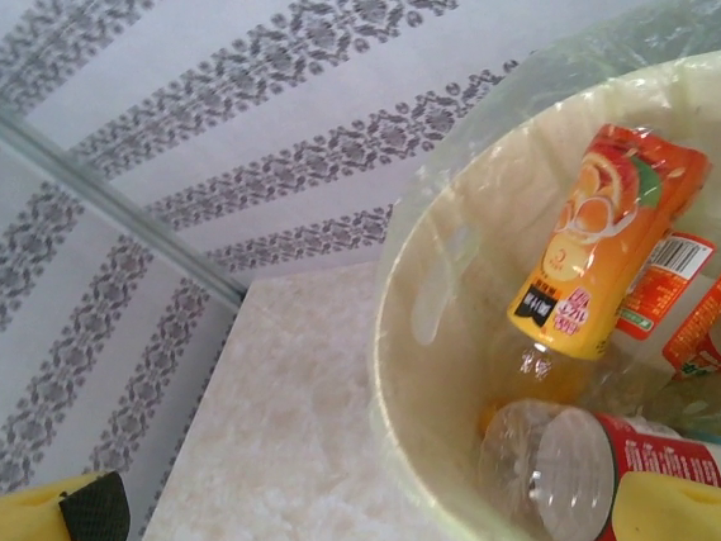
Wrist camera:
### If you had to point to where the orange bottle at 639,180 is, would you point left or right of centre?
right

### Someone who gets it wrong says the orange bottle at 639,180 is on which side of the gripper in the camera view, left or right?
left

